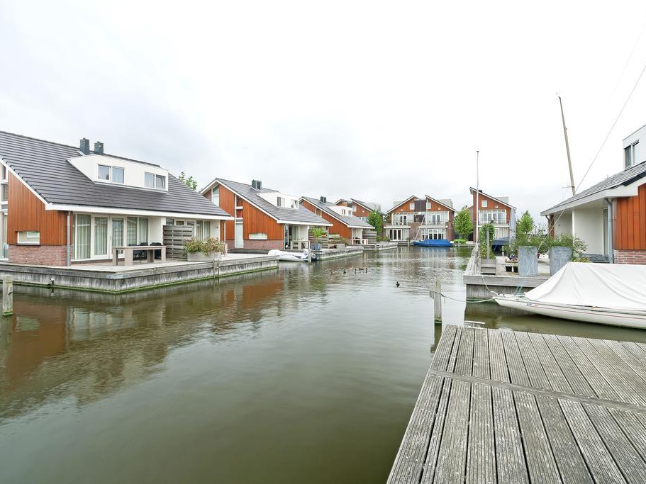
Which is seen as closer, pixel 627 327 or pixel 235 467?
pixel 235 467

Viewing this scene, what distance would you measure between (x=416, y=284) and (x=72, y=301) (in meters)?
13.7

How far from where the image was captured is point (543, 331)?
860 centimetres

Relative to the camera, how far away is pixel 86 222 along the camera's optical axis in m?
15.8

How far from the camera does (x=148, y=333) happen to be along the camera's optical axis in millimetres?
7881

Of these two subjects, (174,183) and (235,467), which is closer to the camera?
(235,467)

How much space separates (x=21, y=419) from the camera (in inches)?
163

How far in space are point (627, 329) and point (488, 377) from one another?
264 inches

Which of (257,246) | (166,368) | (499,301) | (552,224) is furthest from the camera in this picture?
(257,246)

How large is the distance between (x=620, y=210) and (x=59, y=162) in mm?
23964

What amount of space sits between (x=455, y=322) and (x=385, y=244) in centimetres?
3962

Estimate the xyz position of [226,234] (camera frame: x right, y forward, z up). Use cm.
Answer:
(-864, 3086, 63)

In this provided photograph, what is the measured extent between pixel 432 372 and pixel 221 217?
808 inches

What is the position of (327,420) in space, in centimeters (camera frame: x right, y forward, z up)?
(6, 430, -220)

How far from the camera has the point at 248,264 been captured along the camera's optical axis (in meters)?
19.7

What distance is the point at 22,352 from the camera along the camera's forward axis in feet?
21.0

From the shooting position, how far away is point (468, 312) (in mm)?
10674

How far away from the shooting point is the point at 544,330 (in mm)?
8663

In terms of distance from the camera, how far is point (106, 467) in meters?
3.36

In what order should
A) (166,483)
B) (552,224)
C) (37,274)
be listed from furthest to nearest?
(552,224)
(37,274)
(166,483)

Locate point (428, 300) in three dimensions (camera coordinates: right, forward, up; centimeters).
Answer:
(371, 1246, -206)

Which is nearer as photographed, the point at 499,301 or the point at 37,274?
the point at 499,301

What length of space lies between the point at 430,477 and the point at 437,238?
6272 centimetres
